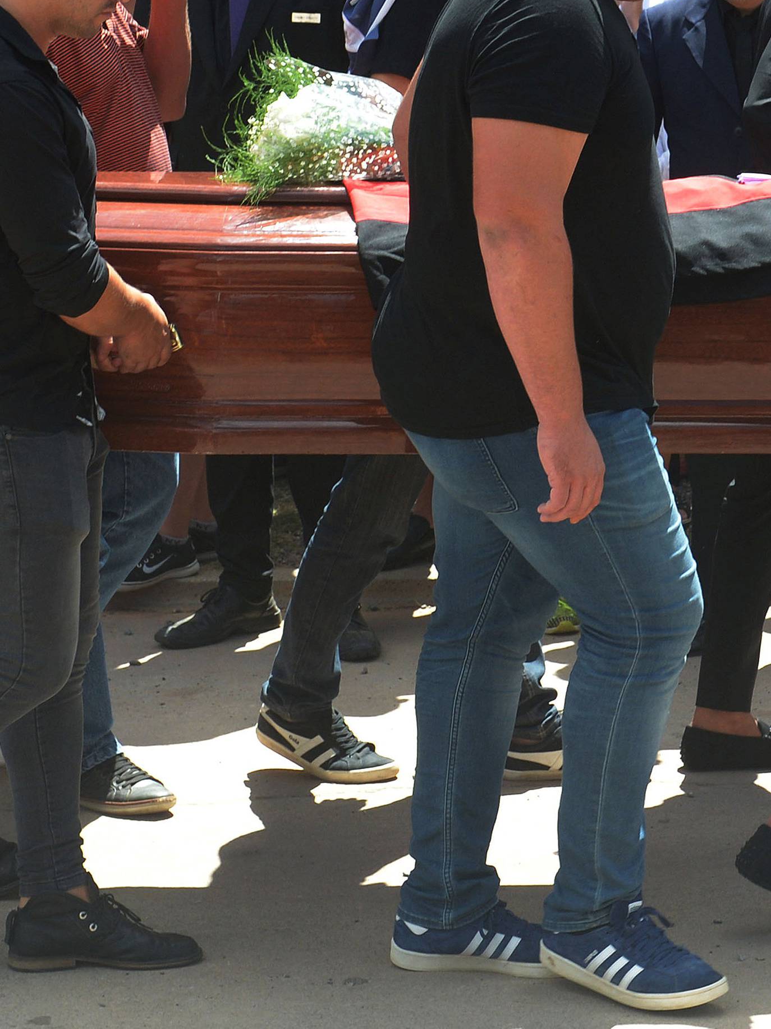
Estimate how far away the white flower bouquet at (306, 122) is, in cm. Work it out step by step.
Edges: (212, 158), (397, 158)
Physical size ≈ 33.9 cm
Size in pixels = 397 - 212 = 185 px
Focal length ≈ 3820 px
Depth = focal length * physical size / size in pixels = 3820 * 33.9 / 185 = 700.0 cm
